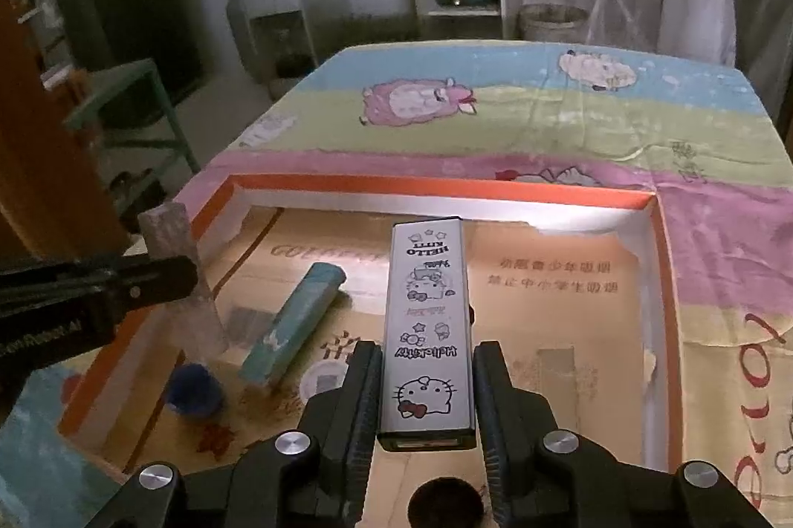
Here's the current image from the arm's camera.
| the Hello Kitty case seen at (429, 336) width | 0.023 metres. |
